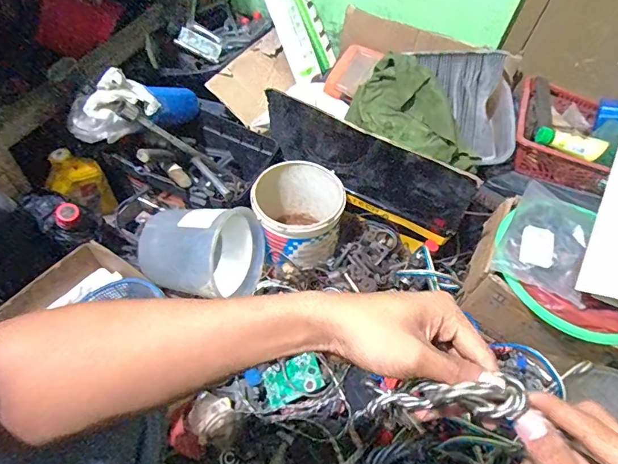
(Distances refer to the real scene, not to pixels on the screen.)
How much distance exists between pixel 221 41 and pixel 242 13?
0.088m

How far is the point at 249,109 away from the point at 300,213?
26.4 centimetres

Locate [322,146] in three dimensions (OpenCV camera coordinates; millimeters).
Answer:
(27, -168, 821)

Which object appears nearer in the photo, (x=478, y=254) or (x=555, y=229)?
(x=555, y=229)

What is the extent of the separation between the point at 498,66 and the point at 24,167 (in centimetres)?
90.6

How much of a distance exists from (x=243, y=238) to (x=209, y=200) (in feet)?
0.354

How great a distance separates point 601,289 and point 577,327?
7.3 cm

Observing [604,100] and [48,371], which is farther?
[604,100]

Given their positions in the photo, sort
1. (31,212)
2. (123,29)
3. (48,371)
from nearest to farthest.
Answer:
(48,371) < (31,212) < (123,29)

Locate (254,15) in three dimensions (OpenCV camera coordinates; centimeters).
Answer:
(-13.8, -55.0, 104.6)

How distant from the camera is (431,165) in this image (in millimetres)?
730

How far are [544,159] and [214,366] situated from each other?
0.792 m

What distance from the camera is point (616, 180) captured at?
72.8 centimetres

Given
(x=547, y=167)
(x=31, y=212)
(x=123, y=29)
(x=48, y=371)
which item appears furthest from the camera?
(x=123, y=29)

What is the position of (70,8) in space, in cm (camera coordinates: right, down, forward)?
(-45.4, -42.7, 77.6)

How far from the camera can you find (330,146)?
81.0 centimetres

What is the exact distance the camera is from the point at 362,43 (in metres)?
1.023

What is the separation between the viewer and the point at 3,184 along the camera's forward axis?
0.768 m

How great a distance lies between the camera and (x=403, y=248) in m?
0.925

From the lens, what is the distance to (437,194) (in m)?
0.771

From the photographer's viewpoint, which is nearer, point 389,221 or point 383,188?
point 383,188

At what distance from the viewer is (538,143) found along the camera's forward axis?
0.797m

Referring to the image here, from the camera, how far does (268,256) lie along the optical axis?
84.4cm
